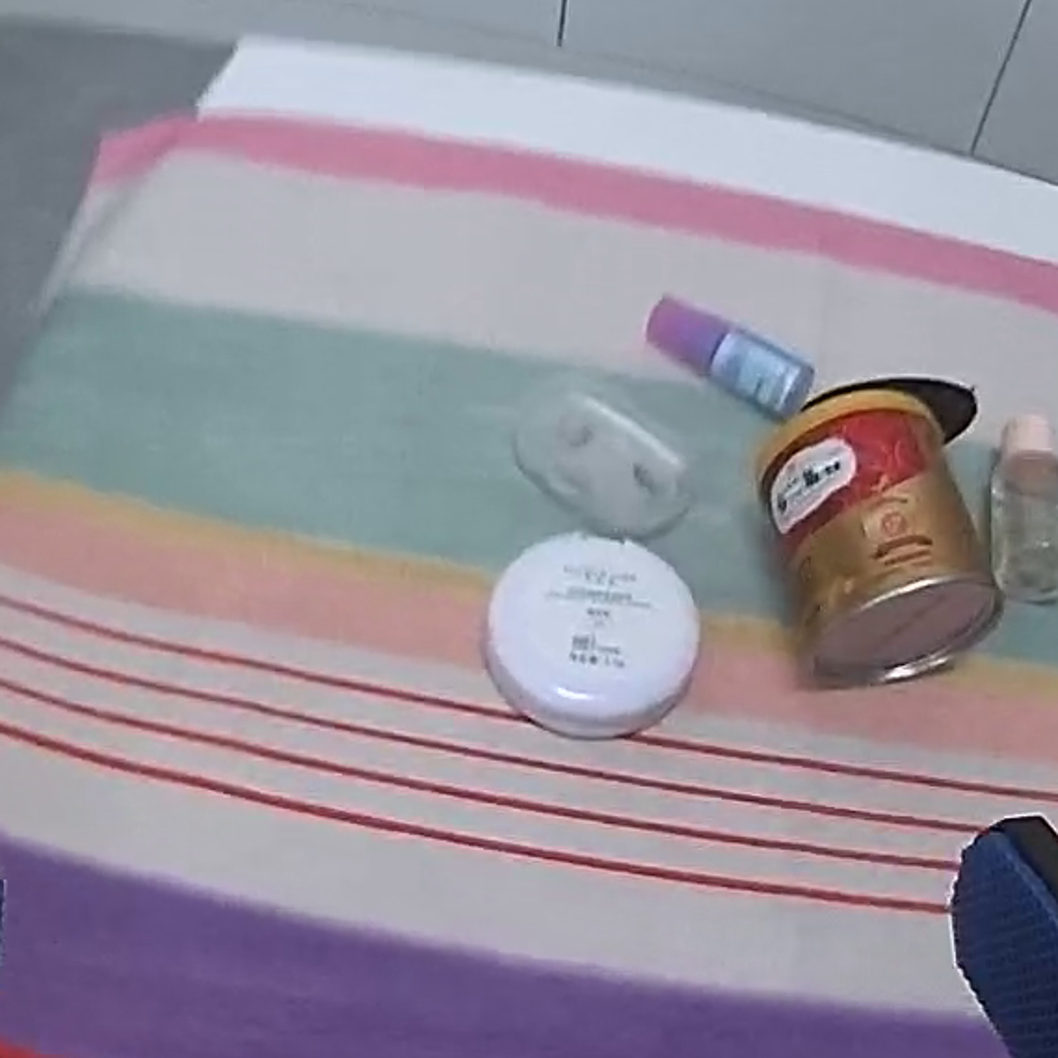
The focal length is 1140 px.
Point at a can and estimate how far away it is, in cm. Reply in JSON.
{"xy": [859, 497], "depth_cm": 28.3}
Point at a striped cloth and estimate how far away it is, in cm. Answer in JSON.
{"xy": [406, 1044], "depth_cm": 24.1}
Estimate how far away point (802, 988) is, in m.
0.253
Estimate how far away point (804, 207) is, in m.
0.434
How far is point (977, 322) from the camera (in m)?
0.401
